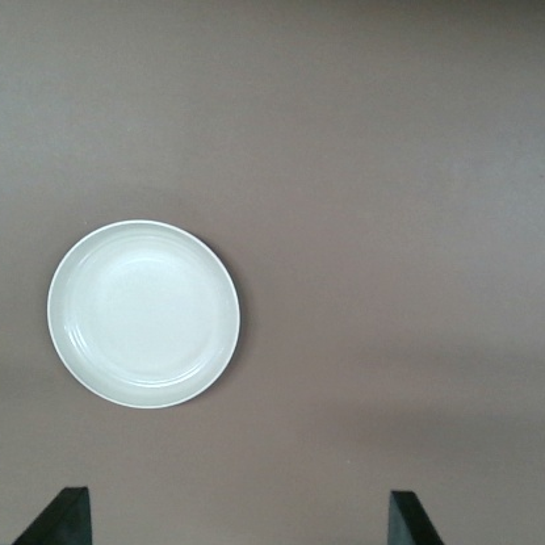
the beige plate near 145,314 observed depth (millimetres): 544
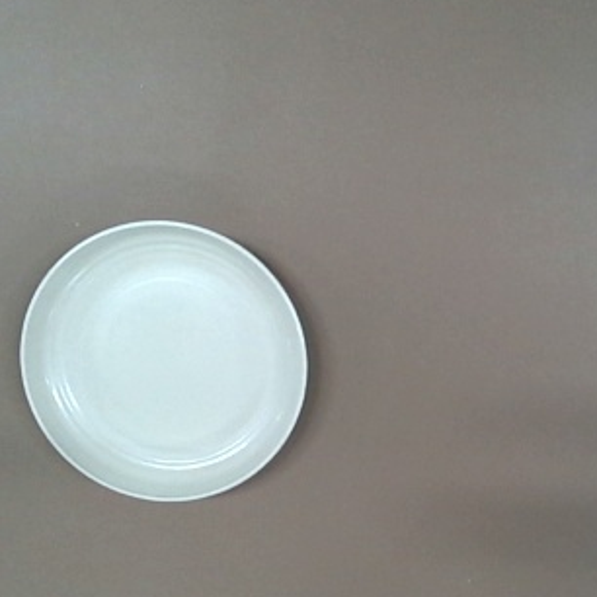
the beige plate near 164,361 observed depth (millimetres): 543
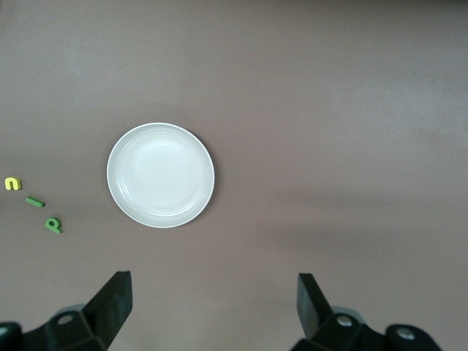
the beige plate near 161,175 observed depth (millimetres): 541
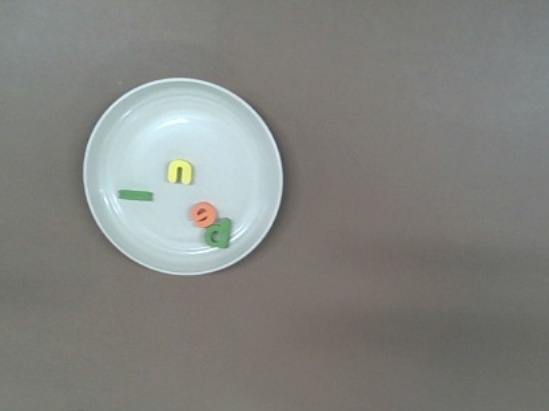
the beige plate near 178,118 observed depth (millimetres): 519
